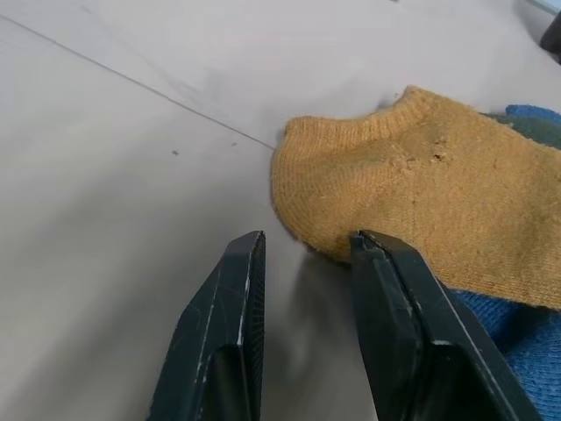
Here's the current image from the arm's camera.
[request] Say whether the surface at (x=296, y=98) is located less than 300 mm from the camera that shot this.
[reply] yes
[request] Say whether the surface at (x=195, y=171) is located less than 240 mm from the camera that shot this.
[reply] yes
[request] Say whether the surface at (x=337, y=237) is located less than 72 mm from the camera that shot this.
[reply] no
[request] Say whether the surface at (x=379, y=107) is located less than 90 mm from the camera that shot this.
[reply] no
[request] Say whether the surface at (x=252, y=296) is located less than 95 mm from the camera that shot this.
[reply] yes
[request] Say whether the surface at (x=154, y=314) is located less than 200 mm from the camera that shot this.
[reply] yes
